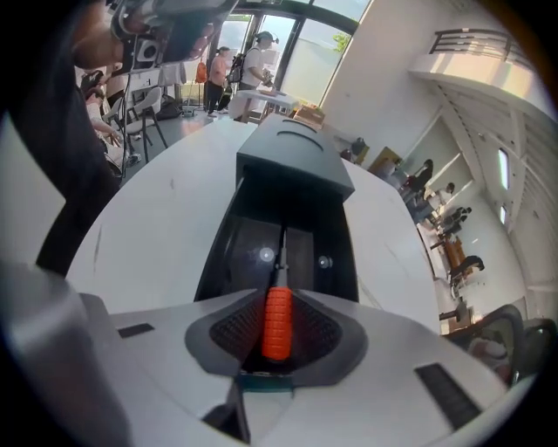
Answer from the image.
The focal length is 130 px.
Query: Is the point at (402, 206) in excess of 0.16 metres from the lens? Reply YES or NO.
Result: YES.
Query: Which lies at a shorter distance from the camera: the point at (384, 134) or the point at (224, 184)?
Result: When the point at (384, 134) and the point at (224, 184) are compared by distance to the camera, the closer is the point at (224, 184).
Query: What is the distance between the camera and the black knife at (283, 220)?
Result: There isn't a black knife in this view.
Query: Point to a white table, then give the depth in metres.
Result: (166, 218), 0.16 metres
